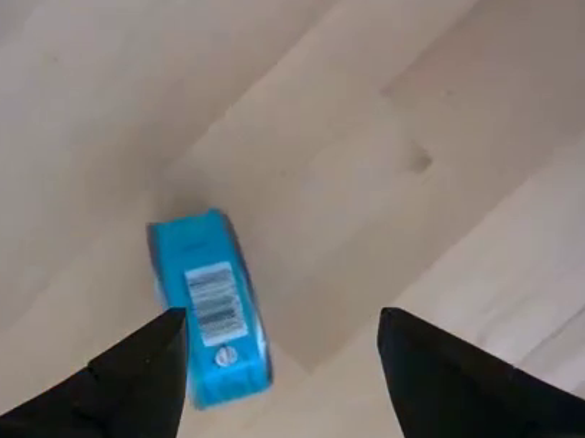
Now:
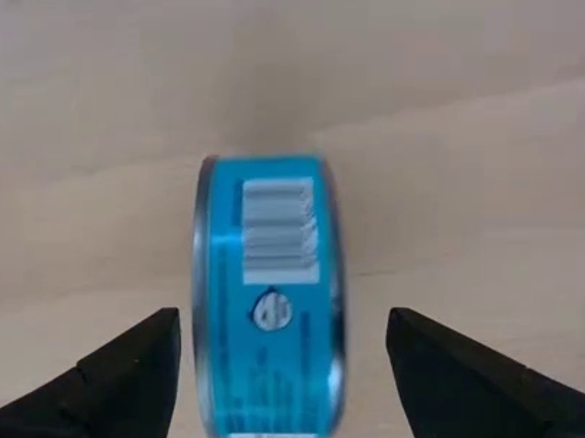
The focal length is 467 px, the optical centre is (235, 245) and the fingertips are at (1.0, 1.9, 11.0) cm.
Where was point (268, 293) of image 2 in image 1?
[221, 347]
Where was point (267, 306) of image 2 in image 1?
[222, 354]
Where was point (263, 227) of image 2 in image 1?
[207, 306]
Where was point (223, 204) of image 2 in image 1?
[175, 289]
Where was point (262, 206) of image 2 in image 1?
[202, 292]
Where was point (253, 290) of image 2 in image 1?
[212, 348]
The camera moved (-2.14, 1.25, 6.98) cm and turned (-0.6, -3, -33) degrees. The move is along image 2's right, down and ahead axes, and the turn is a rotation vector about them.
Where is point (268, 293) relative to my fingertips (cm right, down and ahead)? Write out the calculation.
Same point in image 1: (221, 347)
Lens distortion: small
Corrected for the turn = (221, 347) rotated by (0.6, 3, 33) degrees = (192, 325)
Shift in x = 192 − 268 = -76 px
Pixels from centre = 192 − 235 = -43 px
Depth = (focal length × move right − pixels from centre × move ahead) ÷ shift = (467 × (-2.14) − (-43) × 6.98) ÷ (-76) = (-999.38 − (-300.14)) ÷ (-76) = -699.24 ÷ (-76) = 9.2 cm
Right of the camera = (x − centre x) × depth ÷ focal length = (268 − 235) × 9.2 ÷ 467 = 0.7 cm
Down from the camera = (y − centre y) × depth ÷ focal length = (293 − 245) × 9.2 ÷ 467 = 0.9 cm
From the fingertips = (right, down, depth) − fingertips = (0.7, 0.9, 9.2) − (1.0, 1.9, 11.0) = (-0.3, -1.0, -1.8) cm
Between the fingers? maybe
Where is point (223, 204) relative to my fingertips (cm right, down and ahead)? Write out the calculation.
Same point in image 1: (175, 289)
Lens distortion: small
Corrected for the turn = (175, 289) rotated by (0.6, 3, 33) degrees = (186, 251)
Shift in y = 251 − 204 = 47 px
Pixels from centre = 251 − 245 = 6 px
Depth = (focal length × move down − pixels from centre × move ahead) ÷ shift = (467 × 1.25 − 6 × 6.98) ÷ 47 = (583.75 − 41.88) ÷ 47 = 541.87 ÷ 47 = 11.5 cm
Right of the camera = (x − centre x) × depth ÷ focal length = (223 − 235) × 11.5 ÷ 467 = -0.3 cm
Down from the camera = (y − centre y) × depth ÷ focal length = (204 − 245) × 11.5 ÷ 467 = -1.0 cm
From the fingertips = (right, down, depth) − fingertips = (-0.3, -1.0, 11.5) − (1.0, 1.9, 11.0) = (-1.3, -2.9, 0.5) cm
Between the fingers? no
